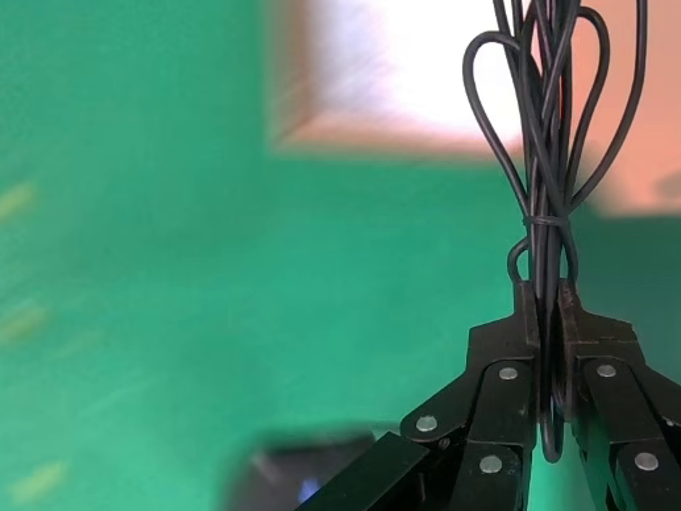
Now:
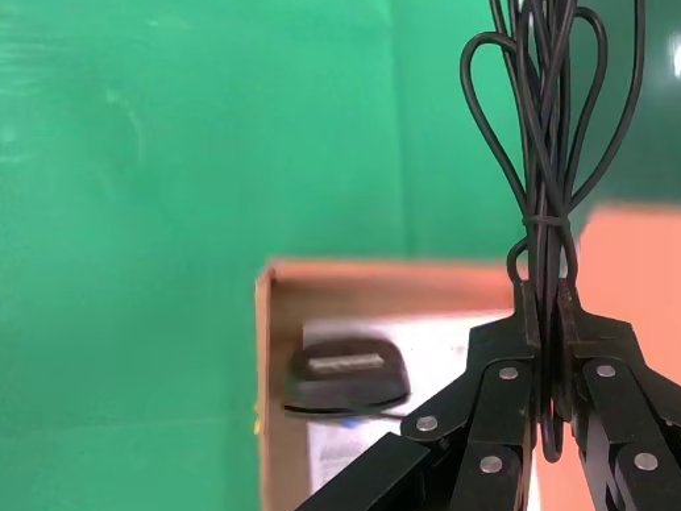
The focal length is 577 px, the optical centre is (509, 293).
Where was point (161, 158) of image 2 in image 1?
out of view
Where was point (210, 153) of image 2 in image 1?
out of view
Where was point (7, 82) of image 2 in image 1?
out of view
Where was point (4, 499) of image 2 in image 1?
out of view
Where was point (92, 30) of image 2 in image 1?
out of view
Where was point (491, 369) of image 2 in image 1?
on the gripper
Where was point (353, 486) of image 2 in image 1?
on the gripper
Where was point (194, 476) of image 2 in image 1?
out of view
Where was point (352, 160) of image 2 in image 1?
out of view
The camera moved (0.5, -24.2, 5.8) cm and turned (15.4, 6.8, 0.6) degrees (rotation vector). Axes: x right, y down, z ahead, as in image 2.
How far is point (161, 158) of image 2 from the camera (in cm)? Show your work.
In image 1: out of view, so can't triangulate
Estimated depth ≈ 32.0 cm
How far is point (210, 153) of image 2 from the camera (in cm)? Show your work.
In image 1: out of view, so can't triangulate
Estimated depth ≈ 33.6 cm
